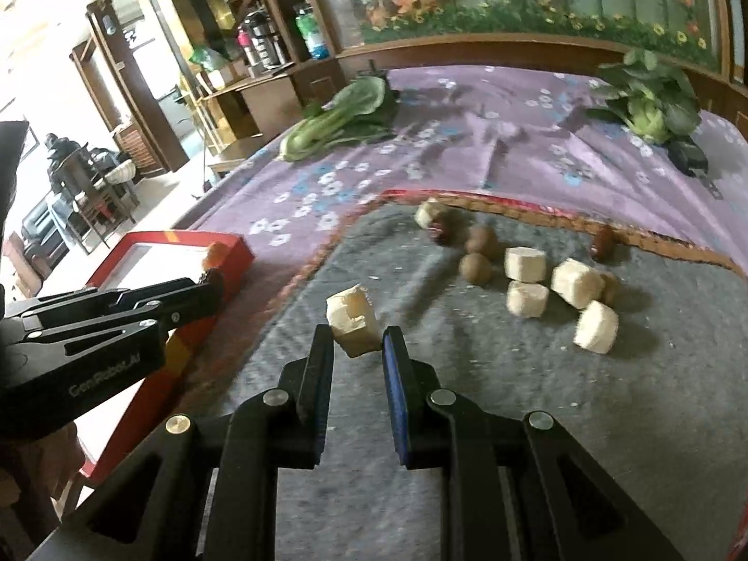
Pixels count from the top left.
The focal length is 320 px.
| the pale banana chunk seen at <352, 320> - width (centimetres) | 1.7 |
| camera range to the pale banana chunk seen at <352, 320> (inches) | 4.6 |
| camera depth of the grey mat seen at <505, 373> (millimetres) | 162 |
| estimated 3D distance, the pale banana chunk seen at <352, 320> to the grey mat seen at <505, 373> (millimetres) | 109 |
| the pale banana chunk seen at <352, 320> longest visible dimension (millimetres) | 27 |
